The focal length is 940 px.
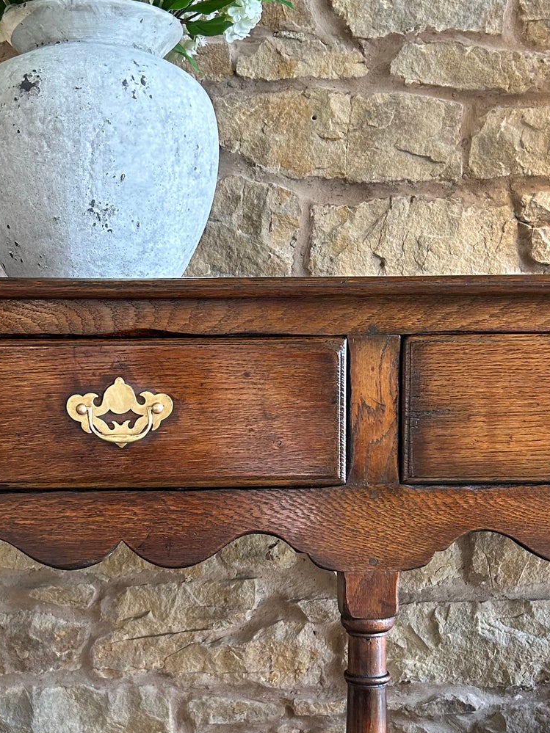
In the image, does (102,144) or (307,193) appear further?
(307,193)

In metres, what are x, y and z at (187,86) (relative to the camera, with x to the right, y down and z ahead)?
(-0.10, -0.32, 1.14)

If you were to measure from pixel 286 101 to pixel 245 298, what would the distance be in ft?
2.20

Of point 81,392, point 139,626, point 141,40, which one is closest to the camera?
point 81,392

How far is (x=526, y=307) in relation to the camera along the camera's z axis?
1001 mm

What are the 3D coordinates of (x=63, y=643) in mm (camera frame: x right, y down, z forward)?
(-343, 448, 1474)

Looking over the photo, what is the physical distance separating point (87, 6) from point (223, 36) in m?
0.42

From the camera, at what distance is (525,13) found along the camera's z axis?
1.57 m

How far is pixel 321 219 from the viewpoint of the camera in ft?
5.06

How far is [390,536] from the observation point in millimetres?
992

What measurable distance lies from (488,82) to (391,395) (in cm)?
78

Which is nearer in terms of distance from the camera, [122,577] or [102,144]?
[102,144]

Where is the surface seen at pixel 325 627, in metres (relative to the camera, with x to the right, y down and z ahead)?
(0.08, 0.43, 1.50)

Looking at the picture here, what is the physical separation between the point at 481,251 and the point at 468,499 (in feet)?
2.13

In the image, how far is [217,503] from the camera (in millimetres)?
972

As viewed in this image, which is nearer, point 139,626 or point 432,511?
point 432,511

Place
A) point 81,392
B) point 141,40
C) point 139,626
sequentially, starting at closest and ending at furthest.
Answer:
point 81,392 < point 141,40 < point 139,626

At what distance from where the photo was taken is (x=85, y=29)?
3.71 ft

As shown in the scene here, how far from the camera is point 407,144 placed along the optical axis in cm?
155

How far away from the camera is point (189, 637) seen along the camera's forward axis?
58.7 inches

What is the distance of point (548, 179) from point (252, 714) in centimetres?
98

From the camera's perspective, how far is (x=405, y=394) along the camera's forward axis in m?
0.99

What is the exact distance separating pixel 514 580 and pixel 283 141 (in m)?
0.79
